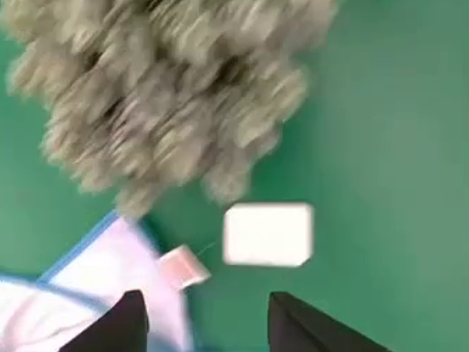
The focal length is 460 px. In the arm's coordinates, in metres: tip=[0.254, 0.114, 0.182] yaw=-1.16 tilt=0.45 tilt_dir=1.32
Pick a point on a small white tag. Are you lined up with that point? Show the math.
Small white tag: at (268, 234)
Spot straight below the gripper: (293, 240)
Gap right in the image ≈ -0.016 m
Gap up in the image ≈ 0.003 m
Image right, in the arm's axes = (cos(yaw), sin(yaw)) = (cos(-1.16), sin(-1.16)) = (0.399, -0.917)
Image up, in the arm's axes = (-sin(yaw), cos(yaw)) = (0.917, 0.399)
Move = gap right * image right + gap up * image up = -0.016 * (0.399, -0.917) + 0.003 * (0.917, 0.399) = (-0.004, 0.016) m
Target = tip + move = (0.254, 0.114) + (-0.004, 0.016) = (0.250, 0.130) m
Distance to move = sqrt((-0.004)^2 + 0.016^2) = 0.016 m
Lined up (within 0.02 m)? 0.016 < 0.02, so yes
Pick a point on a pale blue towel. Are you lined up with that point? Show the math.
Pale blue towel: at (34, 320)
Spot straight below the gripper: (293, 240)
Gap right in the image ≈ -0.186 m
Gap up in the image ≈ -0.066 m
Image right, in the arm's axes = (cos(yaw), sin(yaw)) = (cos(-1.16), sin(-1.16)) = (0.399, -0.917)
Image up, in the arm's axes = (-sin(yaw), cos(yaw)) = (0.917, 0.399)
Move = gap right * image right + gap up * image up = -0.186 * (0.399, -0.917) + (-0.066) * (0.917, 0.399) = (-0.135, 0.144) m
Target = tip + move = (0.254, 0.114) + (-0.135, 0.144) = (0.119, 0.258) m
Distance to move = sqrt((-0.135)^2 + 0.144^2) = 0.197 m
Lined up (within 0.02 m)? 0.197 >= 0.02, so no
